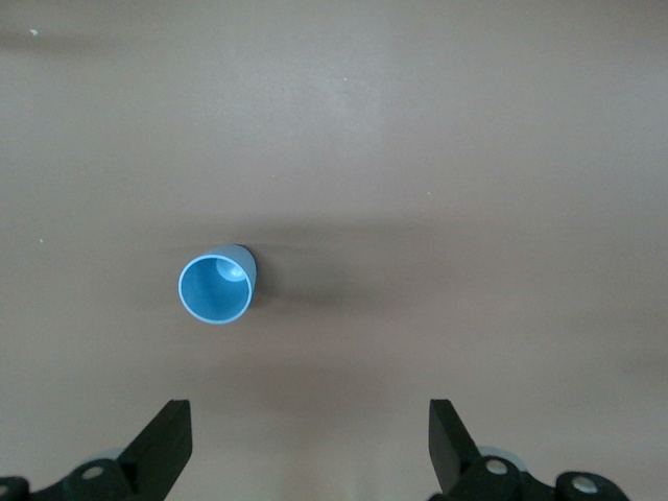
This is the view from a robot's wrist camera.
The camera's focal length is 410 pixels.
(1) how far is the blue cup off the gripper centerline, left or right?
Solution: left 14.8 cm
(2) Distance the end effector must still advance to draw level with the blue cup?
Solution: 36.3 cm
